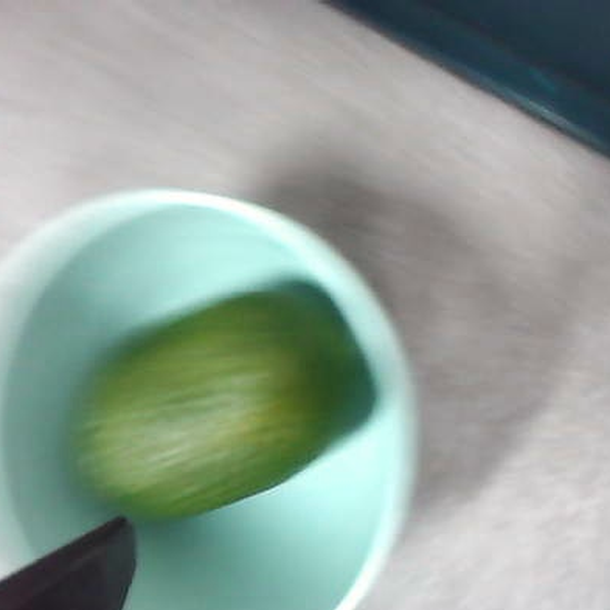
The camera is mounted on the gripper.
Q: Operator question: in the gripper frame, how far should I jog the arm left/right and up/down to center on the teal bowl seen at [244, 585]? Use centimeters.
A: left: 4.3, down: 5.8
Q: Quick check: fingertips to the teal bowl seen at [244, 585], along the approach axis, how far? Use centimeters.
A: 6.1
